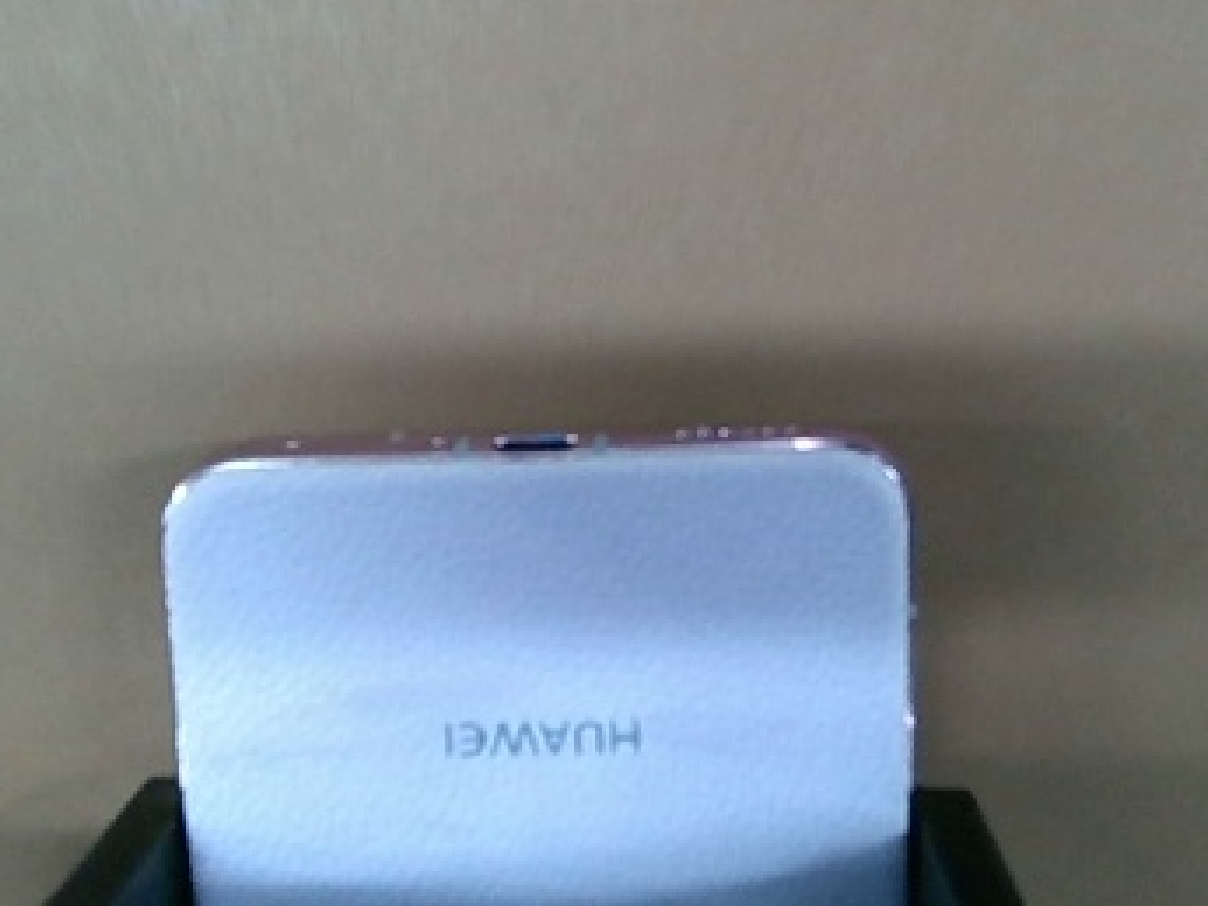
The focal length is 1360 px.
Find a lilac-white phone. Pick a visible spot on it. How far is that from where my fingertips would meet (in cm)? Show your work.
Where the fingertips would meet: at (570, 837), depth: about 16.4 cm
Lilac-white phone: at (547, 725), depth: about 12.8 cm
Forward = object depth - fingertip depth = 12.8 - 16.4 = -3.6 cm
Right of the fingertips: about 0.0 cm
Down from the fingertips: about -2.4 cm
Total distance = sqrt(forward^2 + right^2 + down^2) = sqrt((-3.6)^2 + 0.0^2 + (-2.4)^2) = 4.3 cm
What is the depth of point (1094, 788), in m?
0.16
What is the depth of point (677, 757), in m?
0.13
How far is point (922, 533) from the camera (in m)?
0.15
